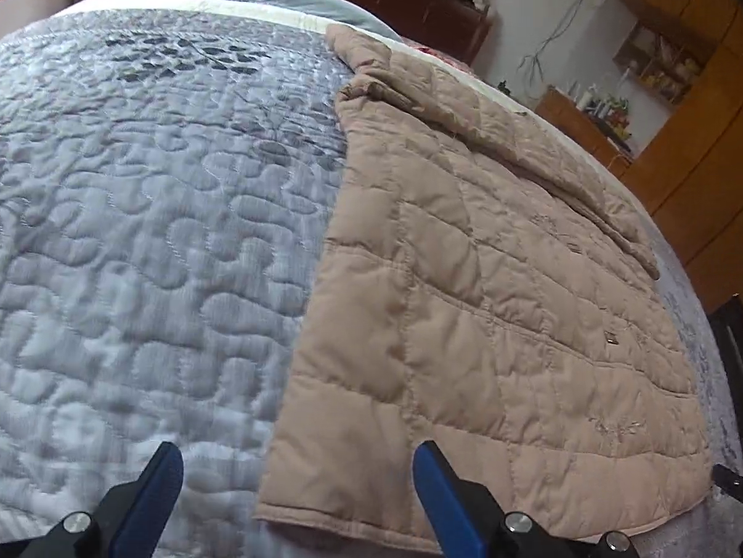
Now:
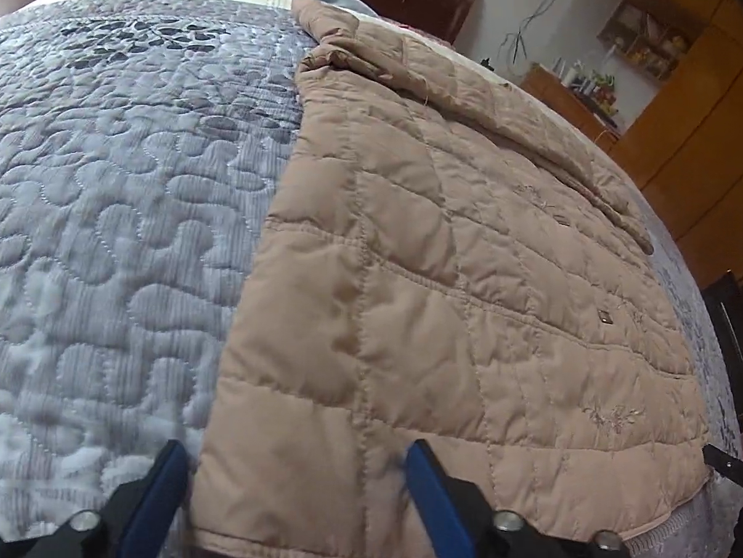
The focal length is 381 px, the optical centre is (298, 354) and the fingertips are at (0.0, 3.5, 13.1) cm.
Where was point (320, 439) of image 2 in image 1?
[377, 429]
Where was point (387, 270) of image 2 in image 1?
[425, 291]
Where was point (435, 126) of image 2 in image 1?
[462, 158]
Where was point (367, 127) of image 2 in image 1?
[405, 160]
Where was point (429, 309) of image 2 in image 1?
[460, 326]
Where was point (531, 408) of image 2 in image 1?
[544, 415]
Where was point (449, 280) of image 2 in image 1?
[476, 301]
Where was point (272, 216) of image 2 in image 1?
[330, 239]
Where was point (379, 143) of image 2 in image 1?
[416, 176]
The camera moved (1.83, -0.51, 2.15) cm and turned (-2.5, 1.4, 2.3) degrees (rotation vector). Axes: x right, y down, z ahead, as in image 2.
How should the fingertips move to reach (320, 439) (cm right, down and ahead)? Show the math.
In image 1: (377, 429)
Lens distortion: small
Corrected for the turn = (377, 429) rotated by (2.5, -1.4, -2.3) degrees = (369, 409)
Disparity in x = 369 − 320 = 49 px
Pixels from centre = 369 − 298 = 71 px
Depth = (focal length × move right − pixels from centre × move ahead) / disparity = (381 × 1.83 − 71 × 2.15) / 49 = (697.23 − 152.65) / 49 = 544.58 / 49 = 11.1 cm
Right of the camera = (x − centre x) × depth / focal length = (320 − 298) × 11.1 / 381 = 0.6 cm
Down from the camera = (y − centre y) × depth / focal length = (439 − 354) × 11.1 / 381 = 2.5 cm
Offset = (right, down, depth) − fingertips = (0.6, 2.5, 11.1) − (0.0, 3.5, 13.1) = (0.6, -1.0, -2.0) cm
Would closing now pinch that exact spot? maybe
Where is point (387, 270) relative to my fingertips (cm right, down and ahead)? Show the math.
In image 1: (425, 291)
Lens distortion: too large to triangulate
Depth ≈ 14.1 cm
Right of the camera = (x − centre x) × depth / focal length = (387 − 298) × 14.1 / 381 = 3.3 cm
Down from the camera = (y − centre y) × depth / focal length = (270 − 354) × 14.1 / 381 = -3.1 cm
Offset = (right, down, depth) − fingertips = (3.3, -3.1, 14.1) − (0.0, 3.5, 13.1) = (3.3, -6.6, 1.0) cm
Would closing now pinch that exact spot? no
